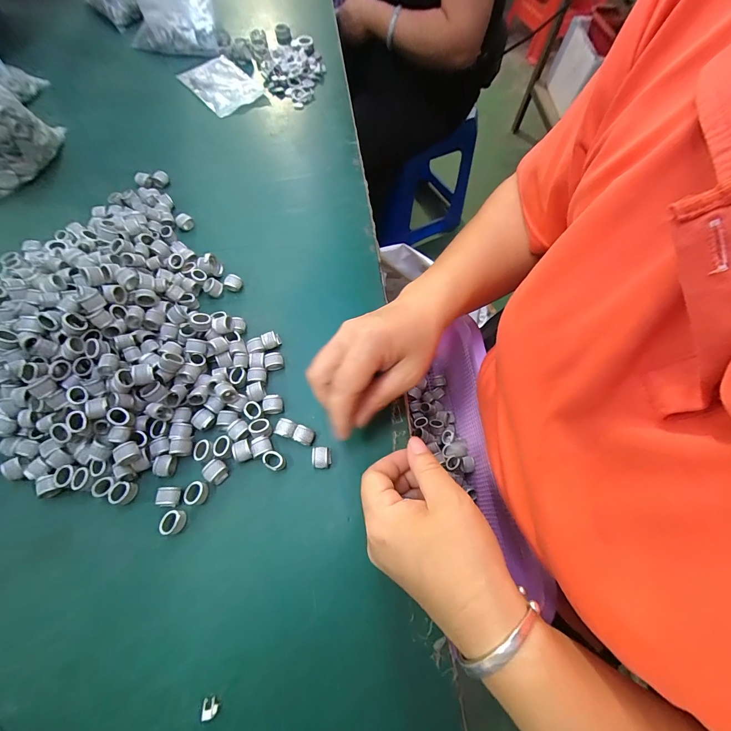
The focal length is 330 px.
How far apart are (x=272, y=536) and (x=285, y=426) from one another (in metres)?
0.081

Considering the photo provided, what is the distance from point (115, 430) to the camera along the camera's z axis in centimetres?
25.5

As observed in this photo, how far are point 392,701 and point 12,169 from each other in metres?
0.629

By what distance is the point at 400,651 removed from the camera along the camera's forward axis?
22.2cm

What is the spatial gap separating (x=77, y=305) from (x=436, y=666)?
37.8cm

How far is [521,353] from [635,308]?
8.8 cm

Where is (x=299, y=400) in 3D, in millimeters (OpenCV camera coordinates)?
(-59, 31, 296)

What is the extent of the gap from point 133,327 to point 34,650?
231mm

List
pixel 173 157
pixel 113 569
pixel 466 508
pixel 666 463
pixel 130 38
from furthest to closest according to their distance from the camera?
pixel 130 38 → pixel 173 157 → pixel 113 569 → pixel 466 508 → pixel 666 463

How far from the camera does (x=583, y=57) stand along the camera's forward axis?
43.28 inches

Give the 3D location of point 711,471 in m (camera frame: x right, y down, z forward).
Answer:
(0.124, 0.038, 0.119)

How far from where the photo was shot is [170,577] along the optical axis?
0.236 meters

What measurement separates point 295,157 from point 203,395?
0.327 m

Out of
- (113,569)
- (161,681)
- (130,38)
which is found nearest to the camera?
(161,681)

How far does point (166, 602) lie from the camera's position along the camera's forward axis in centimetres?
22.9

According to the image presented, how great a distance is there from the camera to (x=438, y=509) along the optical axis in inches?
7.51

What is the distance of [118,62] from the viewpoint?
1.654 feet

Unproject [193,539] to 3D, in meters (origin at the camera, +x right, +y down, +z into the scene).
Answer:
(-0.128, 0.130, 0.247)

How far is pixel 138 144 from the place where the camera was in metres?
0.430

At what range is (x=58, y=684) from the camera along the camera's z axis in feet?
0.692

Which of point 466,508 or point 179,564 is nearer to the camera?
point 466,508

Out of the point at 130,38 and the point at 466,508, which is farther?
the point at 130,38

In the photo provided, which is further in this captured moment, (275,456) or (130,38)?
(130,38)
